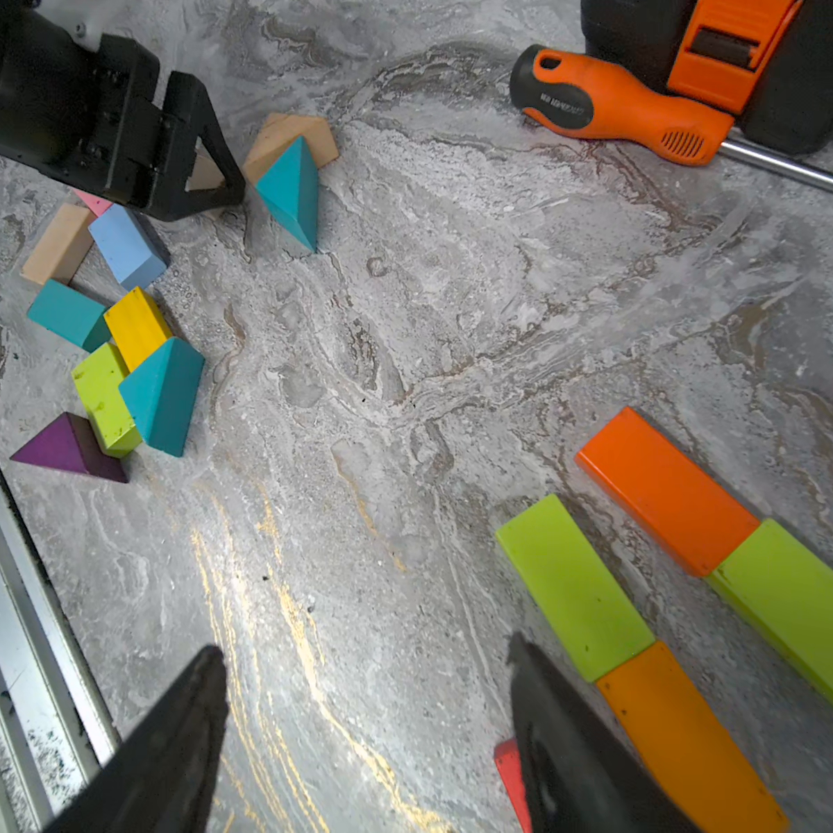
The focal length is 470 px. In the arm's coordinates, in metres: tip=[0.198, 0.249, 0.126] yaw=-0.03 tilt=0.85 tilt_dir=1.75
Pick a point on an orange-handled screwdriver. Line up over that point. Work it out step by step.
Orange-handled screwdriver: at (579, 94)
Going straight down, the gripper lands at: (433, 633)
Error right in the picture ≈ 0.085 m
Error up in the picture ≈ 0.235 m
Picture right, in the arm's axes = (cos(yaw), sin(yaw)) = (cos(-0.03), sin(-0.03)) = (1.000, -0.030)
Picture up, in the arm's axes = (-sin(yaw), cos(yaw)) = (0.030, 1.000)
Move = error right × picture right + error up × picture up = 0.085 × (1.000, -0.030) + 0.235 × (0.030, 1.000) = (0.092, 0.232) m
New position = tip + move = (0.198, 0.249) + (0.092, 0.232) = (0.290, 0.481) m
Distance to move = √(0.092² + 0.232²) = 0.250 m
Lined up already (within 0.02 m)? 0.250 ≥ 0.02, so no
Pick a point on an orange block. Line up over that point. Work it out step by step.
Orange block: at (657, 484)
Going straight down, the gripper lands at: (433, 633)
Error right in the picture ≈ 0.093 m
Error up in the picture ≈ 0.054 m
Picture right, in the arm's axes = (cos(yaw), sin(yaw)) = (cos(-0.03), sin(-0.03)) = (1.000, -0.030)
Picture up, in the arm's axes = (-sin(yaw), cos(yaw)) = (0.030, 1.000)
Move = error right × picture right + error up × picture up = 0.093 × (1.000, -0.030) + 0.054 × (0.030, 1.000) = (0.095, 0.051) m
New position = tip + move = (0.198, 0.249) + (0.095, 0.051) = (0.293, 0.300) m
Distance to move = √(0.095² + 0.051²) = 0.108 m
Lined up already (within 0.02 m)? 0.108 ≥ 0.02, so no
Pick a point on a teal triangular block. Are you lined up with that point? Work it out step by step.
Teal triangular block: at (157, 389)
Going straight down, the gripper lands at: (433, 633)
Error right in the picture ≈ -0.137 m
Error up in the picture ≈ 0.106 m
Picture right, in the arm's axes = (cos(yaw), sin(yaw)) = (cos(-0.03), sin(-0.03)) = (1.000, -0.030)
Picture up, in the arm's axes = (-sin(yaw), cos(yaw)) = (0.030, 1.000)
Move = error right × picture right + error up × picture up = -0.137 × (1.000, -0.030) + 0.106 × (0.030, 1.000) = (-0.134, 0.110) m
New position = tip + move = (0.198, 0.249) + (-0.134, 0.110) = (0.064, 0.359) m
Distance to move = √((-0.134)² + 0.110²) = 0.173 m
Lined up (within 0.02 m)? 0.173 ≥ 0.02, so no
